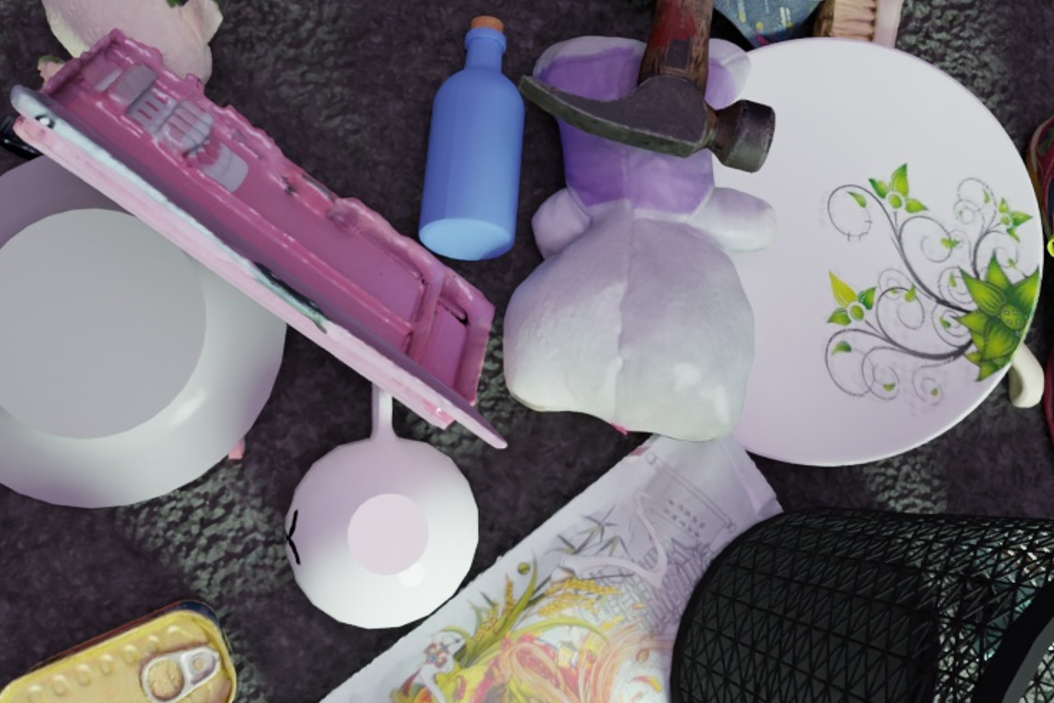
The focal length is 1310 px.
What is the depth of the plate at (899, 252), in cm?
71.7
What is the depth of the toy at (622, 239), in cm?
66.7
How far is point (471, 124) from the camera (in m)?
0.66
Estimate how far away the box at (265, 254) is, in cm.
57.5
